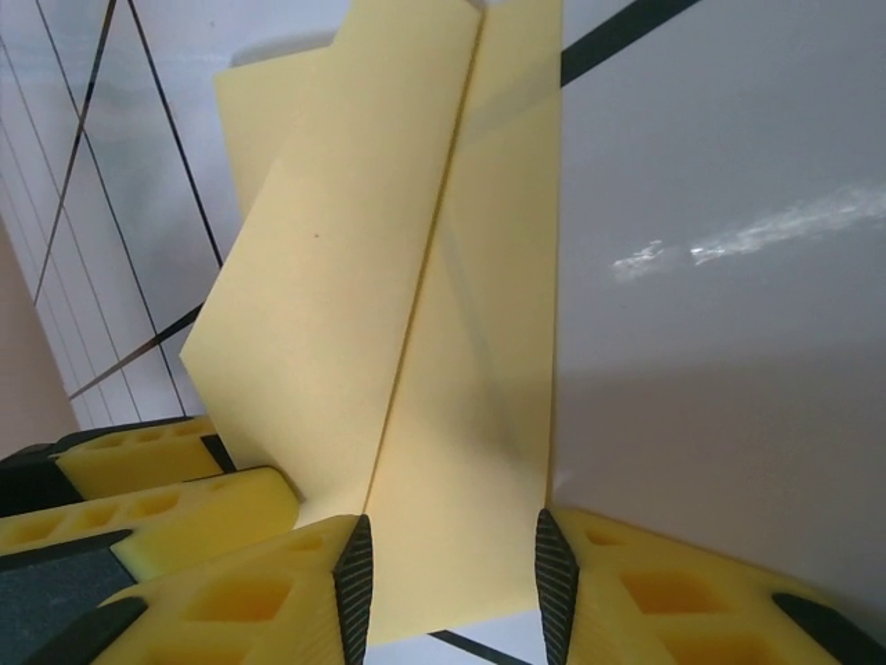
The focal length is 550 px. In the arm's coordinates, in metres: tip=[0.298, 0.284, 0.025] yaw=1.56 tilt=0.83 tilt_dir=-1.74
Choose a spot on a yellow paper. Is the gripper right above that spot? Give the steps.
Yellow paper: at (294, 347)
Spot straight below the gripper: (503, 508)
Offset right in the image: about -0.050 m
Offset up in the image: about 0.022 m
Image right, in the arm's axes = (cos(yaw), sin(yaw)) = (cos(1.56), sin(1.56)) = (0.011, 1.000)
Image up, in the arm's axes = (-sin(yaw), cos(yaw)) = (-1.000, 0.011)
Move = offset right * image right + offset up * image up = -0.050 * (0.011, 1.000) + 0.022 * (-1.000, 0.011) = (-0.023, -0.050) m
New position = tip + move = (0.298, 0.284) + (-0.023, -0.050) = (0.275, 0.234) m
Distance to move = sqrt((-0.023)^2 + (-0.050)^2) = 0.055 m
Lined up (within 0.02 m)? 0.055 >= 0.02, so no
